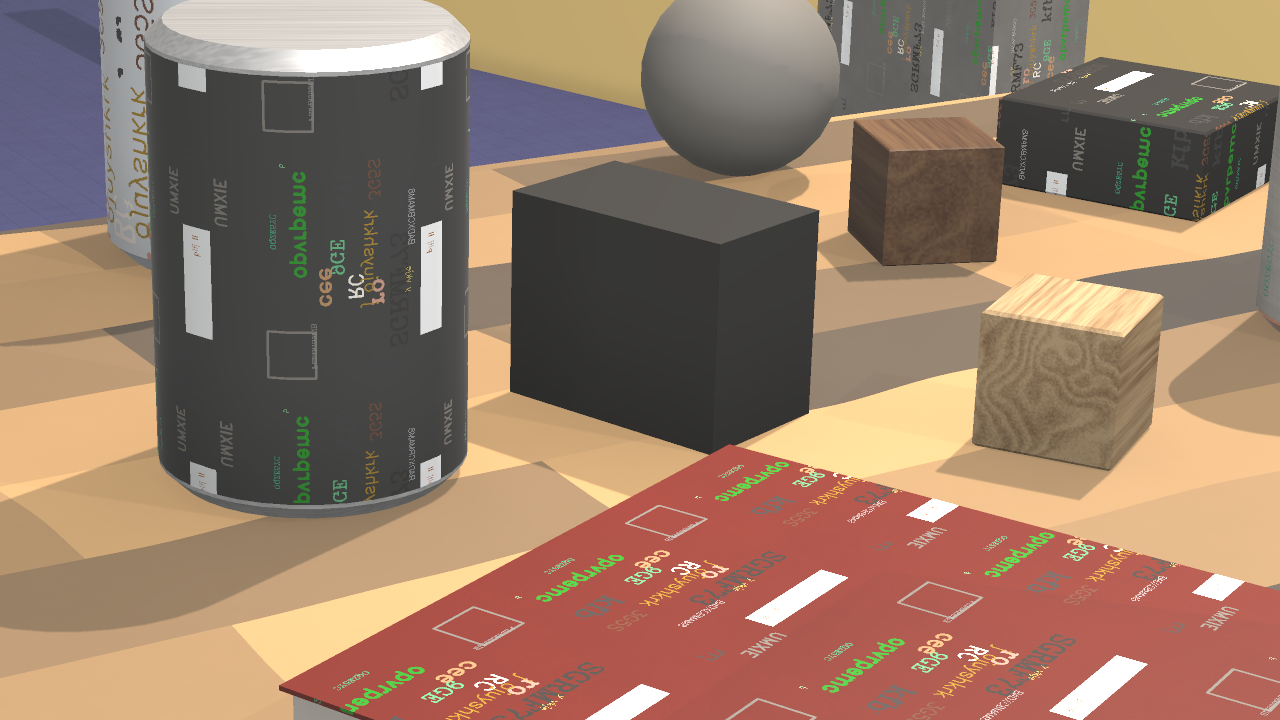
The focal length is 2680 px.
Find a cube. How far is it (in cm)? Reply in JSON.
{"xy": [1067, 370], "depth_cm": 65.6}
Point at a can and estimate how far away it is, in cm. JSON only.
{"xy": [309, 251], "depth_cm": 59.2}
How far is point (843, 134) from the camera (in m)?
0.96
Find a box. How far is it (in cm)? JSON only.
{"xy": [1140, 137], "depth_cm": 87.1}
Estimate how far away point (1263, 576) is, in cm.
60.2
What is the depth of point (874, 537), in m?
0.56
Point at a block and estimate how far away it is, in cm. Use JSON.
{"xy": [663, 304], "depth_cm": 66.0}
